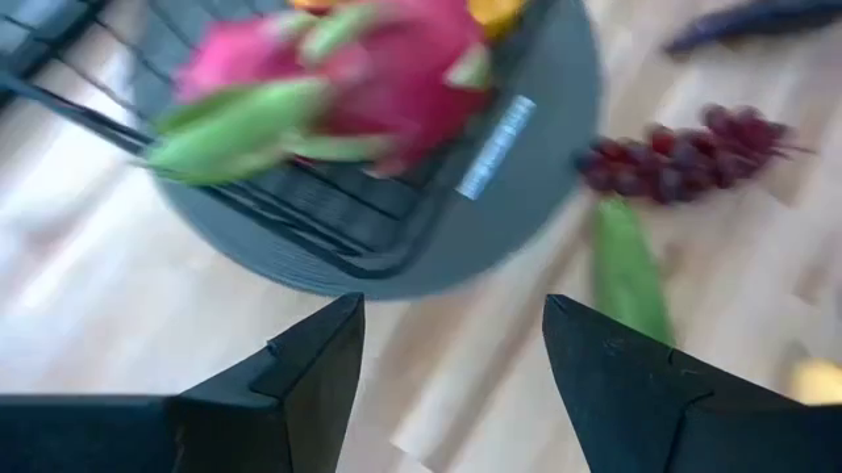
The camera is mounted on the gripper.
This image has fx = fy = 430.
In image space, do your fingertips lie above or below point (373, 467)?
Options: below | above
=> above
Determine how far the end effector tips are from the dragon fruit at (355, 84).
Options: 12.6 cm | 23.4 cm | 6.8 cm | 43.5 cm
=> 12.6 cm
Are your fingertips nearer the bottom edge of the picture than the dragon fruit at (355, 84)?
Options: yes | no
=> yes
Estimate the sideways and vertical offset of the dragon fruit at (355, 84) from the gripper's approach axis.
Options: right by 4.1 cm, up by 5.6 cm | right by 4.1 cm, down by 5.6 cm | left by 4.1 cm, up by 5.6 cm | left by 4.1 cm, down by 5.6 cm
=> left by 4.1 cm, up by 5.6 cm
